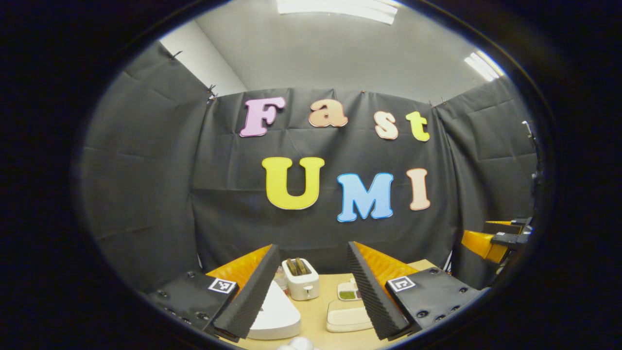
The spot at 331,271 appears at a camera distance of 27.7 inches.
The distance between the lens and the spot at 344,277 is 25.4 inches.
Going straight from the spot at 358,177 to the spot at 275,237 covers 21.1 inches.
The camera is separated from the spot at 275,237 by 27.8 inches.
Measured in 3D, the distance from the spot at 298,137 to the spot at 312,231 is 21.1 inches.
